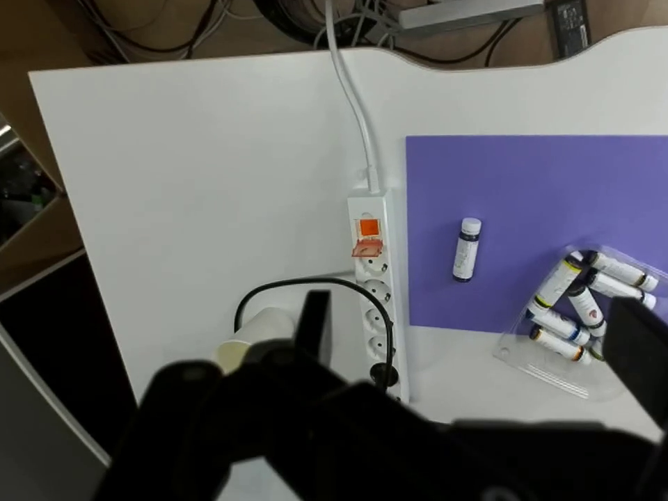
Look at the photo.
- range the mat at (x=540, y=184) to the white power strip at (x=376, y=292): 0.238 metres.
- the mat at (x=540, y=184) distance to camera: 0.564 metres.
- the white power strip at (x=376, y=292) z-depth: 0.653 metres.
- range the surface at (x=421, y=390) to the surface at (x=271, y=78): 0.470 metres.
